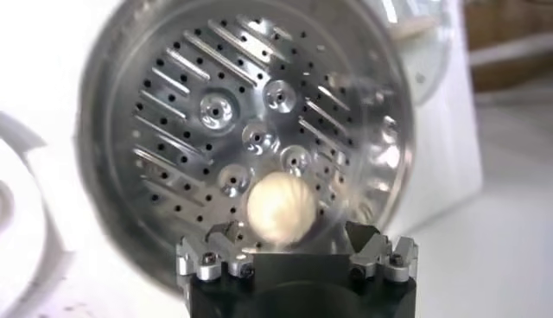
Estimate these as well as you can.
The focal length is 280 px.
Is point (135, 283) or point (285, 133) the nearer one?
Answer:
point (285, 133)
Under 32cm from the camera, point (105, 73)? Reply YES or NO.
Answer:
YES
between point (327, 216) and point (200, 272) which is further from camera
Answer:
point (327, 216)
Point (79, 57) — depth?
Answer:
36.6cm
